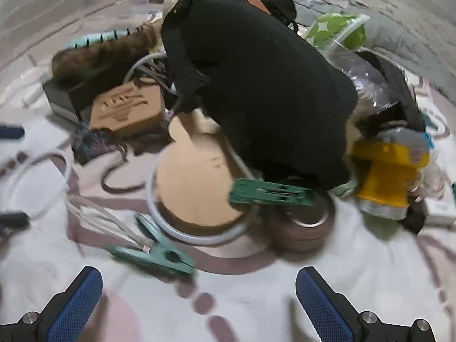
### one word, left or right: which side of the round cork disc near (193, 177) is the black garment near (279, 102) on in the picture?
Right.

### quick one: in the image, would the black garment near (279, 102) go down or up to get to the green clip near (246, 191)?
Down.

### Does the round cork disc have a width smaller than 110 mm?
Yes.

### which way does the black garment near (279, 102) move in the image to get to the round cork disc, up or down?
Down.

